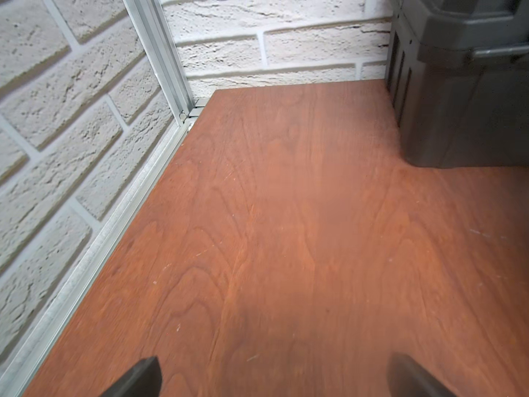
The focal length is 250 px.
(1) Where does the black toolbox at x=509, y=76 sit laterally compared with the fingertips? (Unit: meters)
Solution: 0.151 m to the right
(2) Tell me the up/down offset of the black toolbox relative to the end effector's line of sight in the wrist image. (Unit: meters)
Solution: 0.097 m up
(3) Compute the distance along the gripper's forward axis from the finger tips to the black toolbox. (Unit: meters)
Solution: 0.121 m
